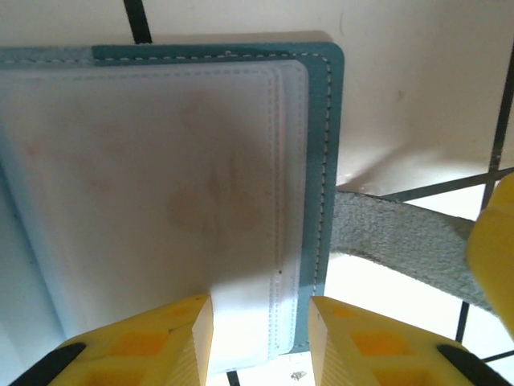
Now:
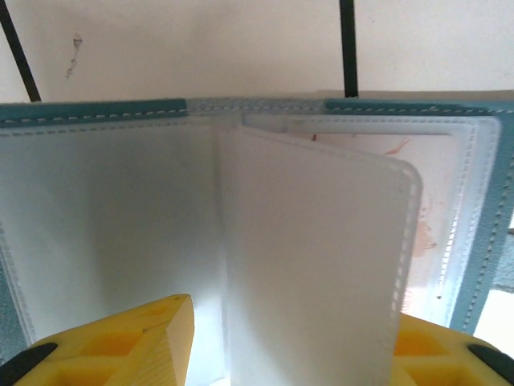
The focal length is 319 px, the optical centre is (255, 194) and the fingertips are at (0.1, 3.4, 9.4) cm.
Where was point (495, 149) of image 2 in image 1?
[305, 100]
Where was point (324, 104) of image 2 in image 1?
[92, 53]
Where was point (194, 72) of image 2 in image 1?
out of view
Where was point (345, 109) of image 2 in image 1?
[122, 59]
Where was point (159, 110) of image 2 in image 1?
out of view
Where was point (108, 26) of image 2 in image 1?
out of view
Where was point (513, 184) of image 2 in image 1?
[331, 138]
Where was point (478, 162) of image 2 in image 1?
[290, 115]
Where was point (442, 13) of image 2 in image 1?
out of view
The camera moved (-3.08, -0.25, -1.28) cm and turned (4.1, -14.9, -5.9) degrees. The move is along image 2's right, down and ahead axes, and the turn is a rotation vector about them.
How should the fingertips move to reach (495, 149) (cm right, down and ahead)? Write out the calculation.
Match in image 1: (305, 100)
Lens distortion: small
Corrected for the turn = (305, 100) rotated by (-4.1, 14.9, 5.9) degrees = (403, 128)
Disparity in x = 403 - 495 = -92 px
Pixels from centre = 403 - 255 = 148 px
Depth = (focal length × move right - pixels from centre × move ahead) / disparity = (319 × (-3.08) - 148 × (-1.28)) / (-92) = (-982.52 - (-189.44)) / (-92) = -793.08 / (-92) = 8.6 cm
Right of the camera = (x - centre x) × depth / focal length = (495 - 255) × 8.6 / 319 = 6.5 cm
Down from the camera = (y - centre y) × depth / focal length = (149 - 194) × 8.6 / 319 = -1.2 cm
From the fingertips = (right, down, depth) - fingertips = (6.5, -1.2, 8.6) - (0.1, 3.4, 9.4) = (6.4, -4.6, -0.8) cm
Between the fingers? no
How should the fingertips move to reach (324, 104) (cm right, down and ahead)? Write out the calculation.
Match in image 1: (92, 53)
Lens distortion: small
Corrected for the turn = (92, 53) rotated by (-4.1, 14.9, 5.9) degrees = (201, 80)
Disparity in x = 201 - 324 = -123 px
Pixels from centre = 201 - 255 = -54 px
Depth = (focal length × move right - pixels from centre × move ahead) / disparity = (319 × (-3.08) - (-54) × (-1.28)) / (-123) = (-982.52 - 69.12) / (-123) = -1051.64 / (-123) = 8.5 cm
Right of the camera = (x - centre x) × depth / focal length = (324 - 255) × 8.5 / 319 = 1.8 cm
Down from the camera = (y - centre y) × depth / focal length = (104 - 194) × 8.5 / 319 = -2.4 cm
From the fingertips = (right, down, depth) - fingertips = (1.8, -2.4, 8.5) - (0.1, 3.4, 9.4) = (1.7, -5.8, -0.9) cm
Between the fingers? no
